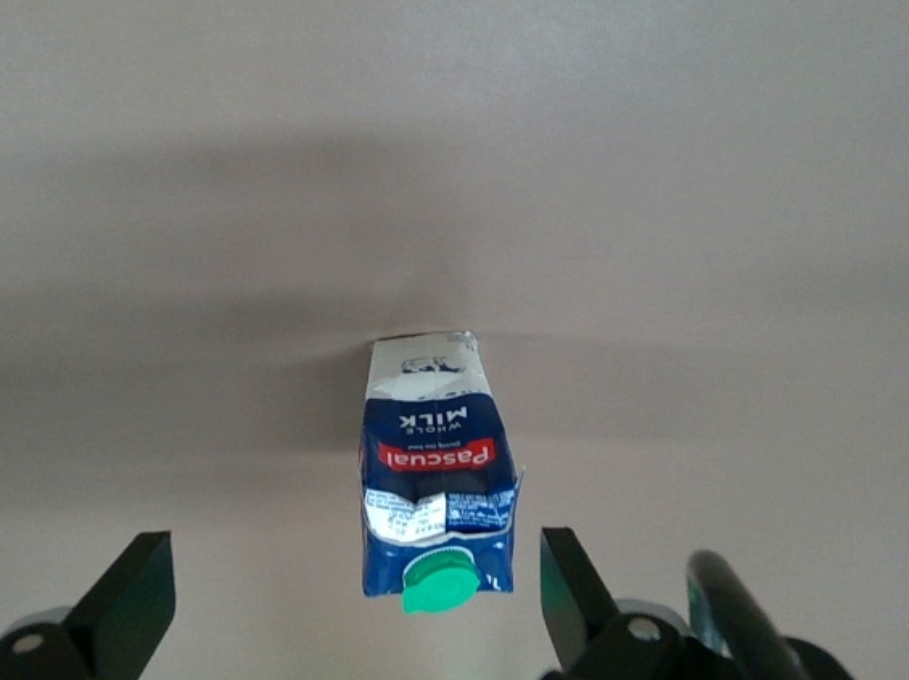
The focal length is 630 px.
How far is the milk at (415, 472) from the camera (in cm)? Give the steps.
Physical size: about 6.8 cm
Endpoints: (361, 472), (515, 472)
Apparent size = 515 - 361 = 154 px
Depth = focal length * physical size / apparent size = 630 * 6.8 / 154 = 27.8 cm
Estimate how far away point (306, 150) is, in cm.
40.7
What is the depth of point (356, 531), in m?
0.51
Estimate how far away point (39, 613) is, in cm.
55.8
